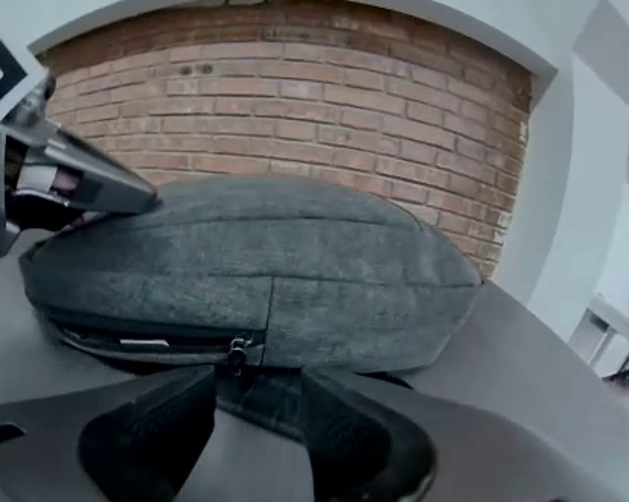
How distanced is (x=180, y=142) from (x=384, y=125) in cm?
60.5

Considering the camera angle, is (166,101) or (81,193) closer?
(81,193)

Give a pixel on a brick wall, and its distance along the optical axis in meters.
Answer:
(285, 90), 0.565 meters

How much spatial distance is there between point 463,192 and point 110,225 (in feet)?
2.789

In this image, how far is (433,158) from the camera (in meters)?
0.648

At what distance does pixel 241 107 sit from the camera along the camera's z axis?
570 mm

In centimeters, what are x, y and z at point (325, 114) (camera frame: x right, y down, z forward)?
(4.3, -37.7, 59.5)

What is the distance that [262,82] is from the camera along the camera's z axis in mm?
553

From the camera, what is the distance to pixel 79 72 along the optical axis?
43.5 cm

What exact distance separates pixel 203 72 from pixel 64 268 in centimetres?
69.8

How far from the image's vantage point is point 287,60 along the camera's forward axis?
21.14 inches

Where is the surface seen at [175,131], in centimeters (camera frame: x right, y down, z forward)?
(-40.7, -37.7, 57.0)

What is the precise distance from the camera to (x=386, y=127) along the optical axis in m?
0.614

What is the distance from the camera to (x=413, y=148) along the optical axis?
0.636 meters

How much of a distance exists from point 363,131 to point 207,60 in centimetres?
50.2

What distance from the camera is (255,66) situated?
53.4 cm

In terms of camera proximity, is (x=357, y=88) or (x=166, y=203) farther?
(x=357, y=88)

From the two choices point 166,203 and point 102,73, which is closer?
point 166,203
